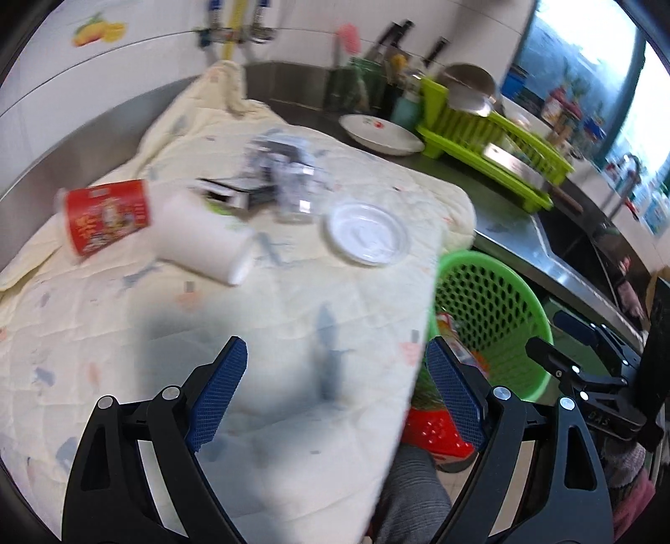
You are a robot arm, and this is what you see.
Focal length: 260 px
Question: The spot at pixel 381,310 and the spot at pixel 457,70: how much farther off is the second one? Tell me briefly.
Answer: Something like 16.3 centimeters.

Question: Using depth, how far is the spot at pixel 377,474 from the spot at pixel 381,380? Tell me briefly.
Answer: Somewhere around 8.2 centimeters.

Question: Quick one: the spot at pixel 413,83 or the spot at pixel 377,474, which is farther out from the camera? Tell me briefly.
Answer: Looks like the spot at pixel 413,83.

Question: What's the depth of the spot at pixel 381,380 in this frame? Tell me briefly.
Answer: The spot at pixel 381,380 sits about 20.1 centimeters away.

Question: Between the spot at pixel 306,197 and the spot at pixel 398,209, how much farther out is the latter? Tell me briefly.
Answer: 7.6 centimeters farther.

